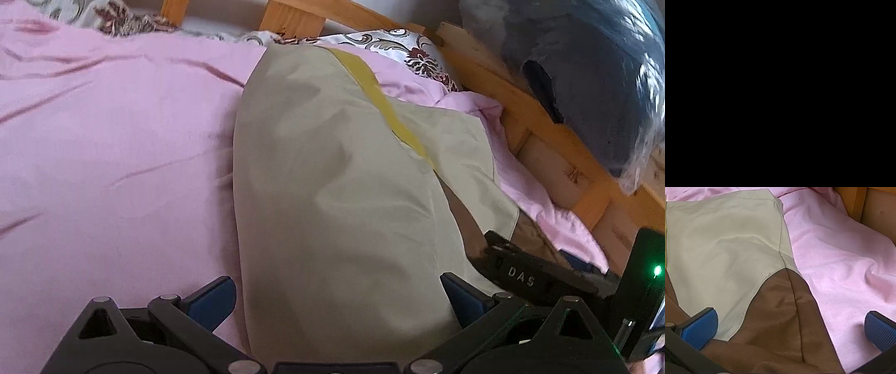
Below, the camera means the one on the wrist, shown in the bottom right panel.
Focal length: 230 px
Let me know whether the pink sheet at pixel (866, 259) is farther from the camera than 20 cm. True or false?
True
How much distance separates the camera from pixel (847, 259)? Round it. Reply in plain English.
Roughly 25 cm.
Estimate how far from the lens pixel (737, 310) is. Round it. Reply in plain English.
15 cm from the camera.
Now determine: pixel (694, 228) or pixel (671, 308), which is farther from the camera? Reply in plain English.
The farther one is pixel (694, 228).
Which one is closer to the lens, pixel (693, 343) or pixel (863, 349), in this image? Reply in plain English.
It looks like pixel (693, 343) is nearer.
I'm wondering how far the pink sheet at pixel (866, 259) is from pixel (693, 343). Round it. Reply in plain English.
It's about 20 cm.
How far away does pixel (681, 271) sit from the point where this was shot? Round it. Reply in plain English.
About 18 cm.
